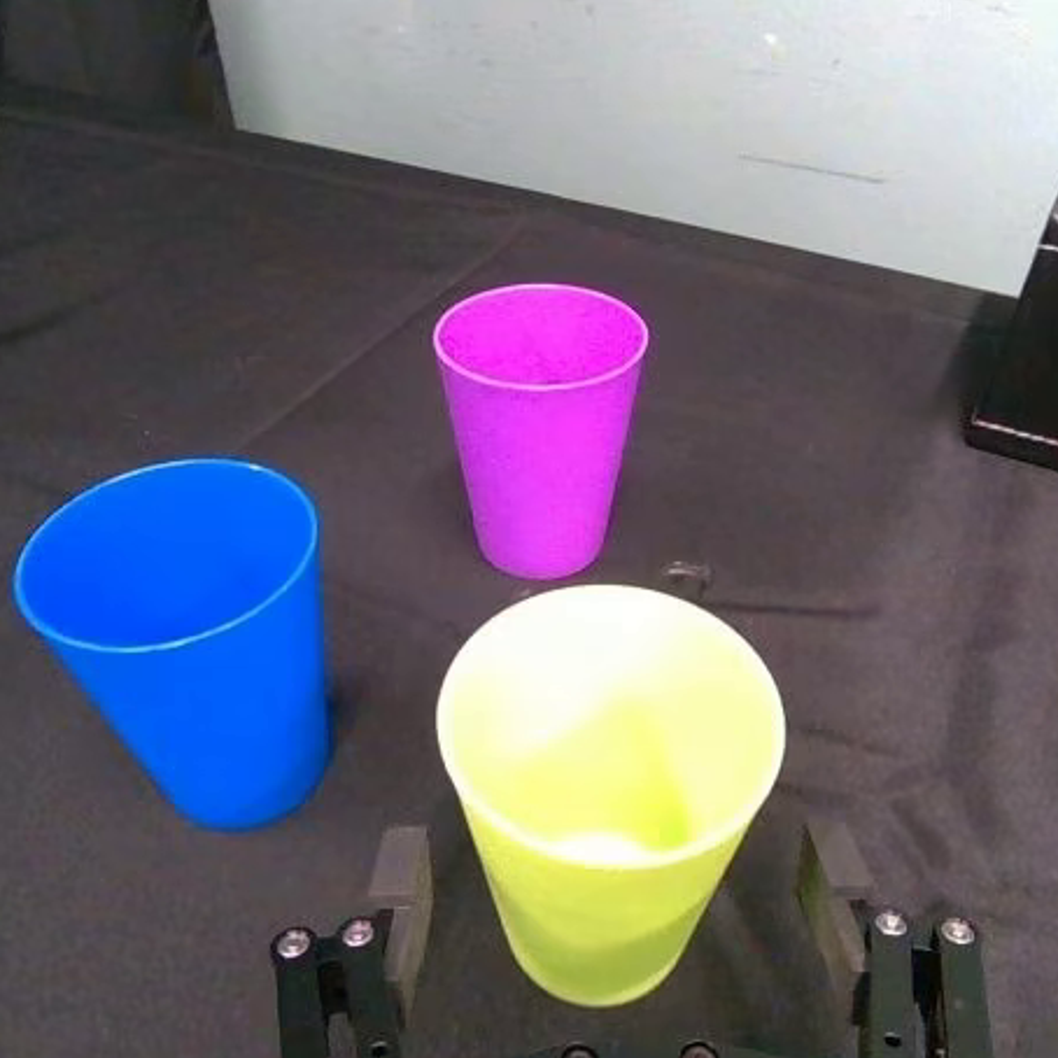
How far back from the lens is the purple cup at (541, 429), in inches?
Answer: 10.2 inches or so.
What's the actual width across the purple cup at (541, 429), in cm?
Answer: Something like 5.3 centimetres.
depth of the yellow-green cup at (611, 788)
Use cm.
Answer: Roughly 22.5 centimetres.
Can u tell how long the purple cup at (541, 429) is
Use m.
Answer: Around 0.094 metres, longest side.
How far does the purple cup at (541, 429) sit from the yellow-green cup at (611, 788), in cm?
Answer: Best guess: 10.1 centimetres.
